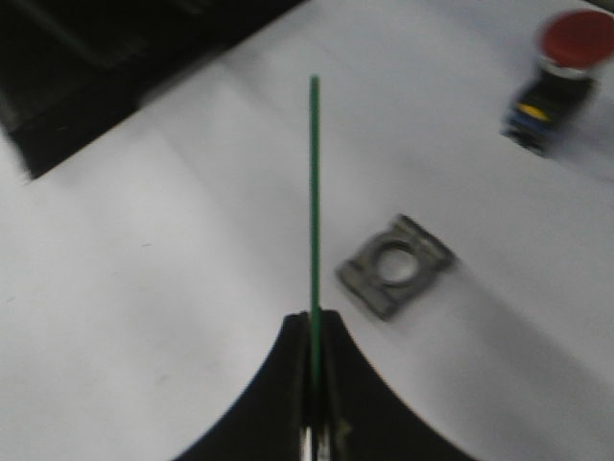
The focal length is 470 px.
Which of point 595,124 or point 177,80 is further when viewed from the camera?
point 177,80

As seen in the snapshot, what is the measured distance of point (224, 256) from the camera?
293 millimetres

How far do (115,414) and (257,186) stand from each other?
0.513ft

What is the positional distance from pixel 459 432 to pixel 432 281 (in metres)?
0.075

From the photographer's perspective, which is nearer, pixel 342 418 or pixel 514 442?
pixel 342 418

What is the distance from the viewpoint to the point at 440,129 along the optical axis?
0.314 meters

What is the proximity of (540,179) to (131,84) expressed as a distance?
0.294 m

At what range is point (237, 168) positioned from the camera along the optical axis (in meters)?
0.327

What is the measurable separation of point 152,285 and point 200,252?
1.38 inches

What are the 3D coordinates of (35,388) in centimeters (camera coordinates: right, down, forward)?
(-15.2, 9.6, 27.1)

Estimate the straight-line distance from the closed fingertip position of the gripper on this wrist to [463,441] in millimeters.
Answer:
145

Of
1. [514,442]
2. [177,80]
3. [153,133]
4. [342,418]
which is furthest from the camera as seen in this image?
[177,80]

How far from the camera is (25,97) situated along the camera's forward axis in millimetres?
355

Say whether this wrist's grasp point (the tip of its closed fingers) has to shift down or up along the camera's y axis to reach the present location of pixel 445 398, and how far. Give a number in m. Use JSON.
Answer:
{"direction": "down", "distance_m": 0.055}

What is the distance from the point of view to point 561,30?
24.0 cm

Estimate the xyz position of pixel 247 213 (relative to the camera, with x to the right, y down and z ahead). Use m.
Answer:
(-0.037, -0.004, 0.307)

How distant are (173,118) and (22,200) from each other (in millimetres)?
123

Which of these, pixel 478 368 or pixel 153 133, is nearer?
pixel 478 368

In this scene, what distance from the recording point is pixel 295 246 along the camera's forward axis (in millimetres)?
288

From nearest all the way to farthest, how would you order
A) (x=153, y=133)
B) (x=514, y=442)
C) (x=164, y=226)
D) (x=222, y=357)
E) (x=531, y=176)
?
1. (x=514, y=442)
2. (x=222, y=357)
3. (x=531, y=176)
4. (x=164, y=226)
5. (x=153, y=133)

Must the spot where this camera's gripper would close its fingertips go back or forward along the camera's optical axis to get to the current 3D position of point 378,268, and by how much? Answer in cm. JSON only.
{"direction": "forward", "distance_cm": 15.0}

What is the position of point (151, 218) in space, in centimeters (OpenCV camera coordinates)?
(-10.3, -0.1, 31.8)

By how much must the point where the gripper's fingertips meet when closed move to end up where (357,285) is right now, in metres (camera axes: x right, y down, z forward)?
(0.026, 0.004, 0.139)

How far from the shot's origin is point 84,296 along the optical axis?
0.971 feet

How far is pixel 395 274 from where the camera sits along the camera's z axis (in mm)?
264

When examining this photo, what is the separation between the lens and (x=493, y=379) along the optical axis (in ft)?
0.762

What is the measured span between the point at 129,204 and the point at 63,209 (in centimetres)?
4.9
